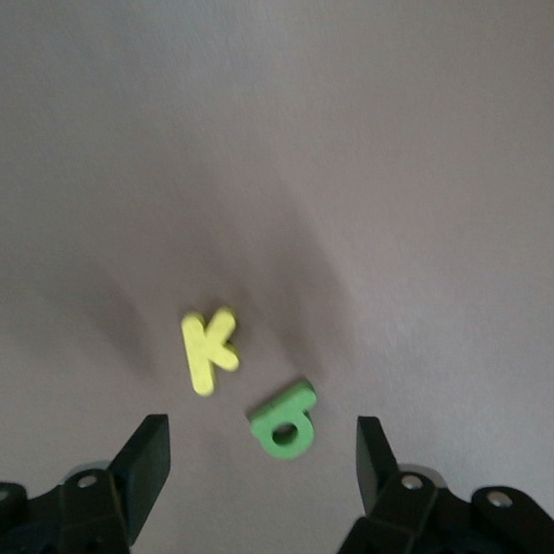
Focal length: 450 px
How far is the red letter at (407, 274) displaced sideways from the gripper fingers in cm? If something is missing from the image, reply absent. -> absent
Distance from the end of the fingers to the green letter, please. [cm]
If something is missing from the image, reply absent. -> Estimated at 2.9cm.
